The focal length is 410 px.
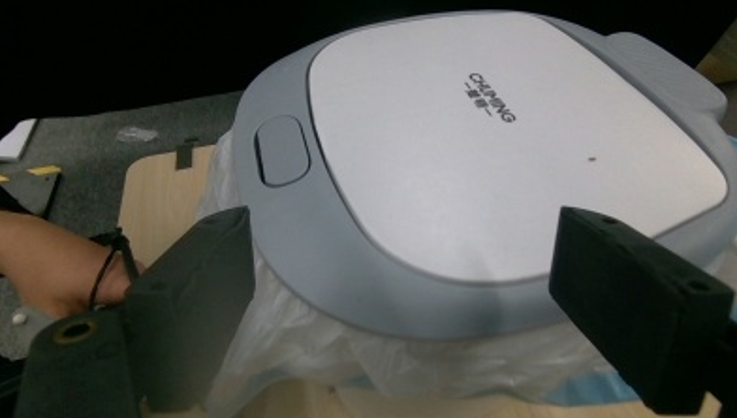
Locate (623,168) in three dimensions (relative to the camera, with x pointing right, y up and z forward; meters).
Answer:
(0.102, 0.016, 0.162)

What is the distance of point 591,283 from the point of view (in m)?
0.083

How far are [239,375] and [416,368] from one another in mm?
67

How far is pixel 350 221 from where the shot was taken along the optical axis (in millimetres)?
147

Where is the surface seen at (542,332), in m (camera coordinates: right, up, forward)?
(0.058, -0.041, 0.138)

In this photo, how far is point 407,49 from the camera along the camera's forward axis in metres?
0.217

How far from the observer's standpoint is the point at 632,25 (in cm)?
121.0

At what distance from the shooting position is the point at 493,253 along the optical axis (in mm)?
138

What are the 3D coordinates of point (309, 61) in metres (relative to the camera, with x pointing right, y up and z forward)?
(-0.031, 0.077, 0.213)

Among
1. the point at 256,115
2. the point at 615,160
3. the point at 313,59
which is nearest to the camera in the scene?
the point at 615,160

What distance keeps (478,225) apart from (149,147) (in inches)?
63.96

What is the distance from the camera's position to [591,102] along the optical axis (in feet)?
0.611

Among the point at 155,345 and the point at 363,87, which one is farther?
the point at 363,87

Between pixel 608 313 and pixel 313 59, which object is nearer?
pixel 608 313

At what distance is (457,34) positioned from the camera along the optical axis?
22.6 cm

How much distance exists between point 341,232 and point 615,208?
10.2 cm

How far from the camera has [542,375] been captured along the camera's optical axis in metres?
0.150

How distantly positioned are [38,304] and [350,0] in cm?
105.1

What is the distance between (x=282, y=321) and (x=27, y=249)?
0.275m

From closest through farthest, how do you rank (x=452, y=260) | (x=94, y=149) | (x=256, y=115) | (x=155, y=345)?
(x=155, y=345) → (x=452, y=260) → (x=256, y=115) → (x=94, y=149)

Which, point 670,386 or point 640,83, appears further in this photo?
point 640,83

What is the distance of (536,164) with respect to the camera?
0.163 meters

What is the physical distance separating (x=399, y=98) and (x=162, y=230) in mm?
372
